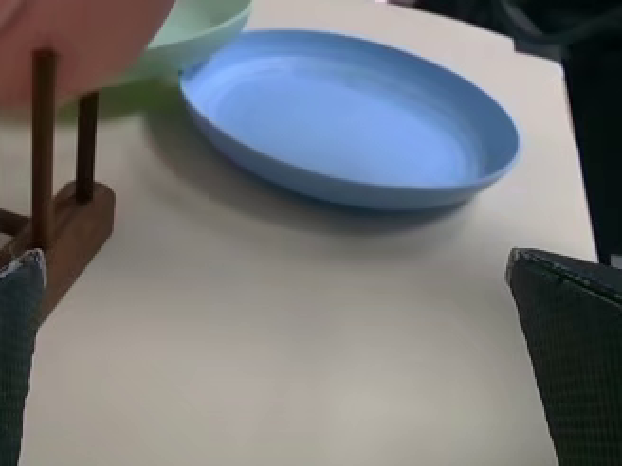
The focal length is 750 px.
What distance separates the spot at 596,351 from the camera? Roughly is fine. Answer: 3 inches from the camera.
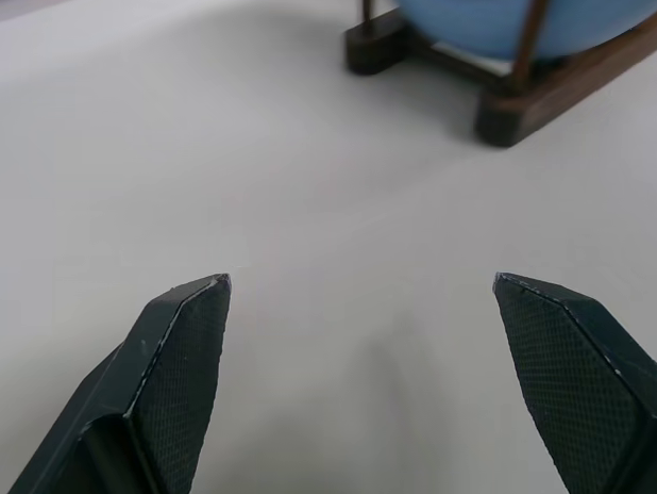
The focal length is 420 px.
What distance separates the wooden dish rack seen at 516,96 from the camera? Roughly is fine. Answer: 8 inches from the camera.
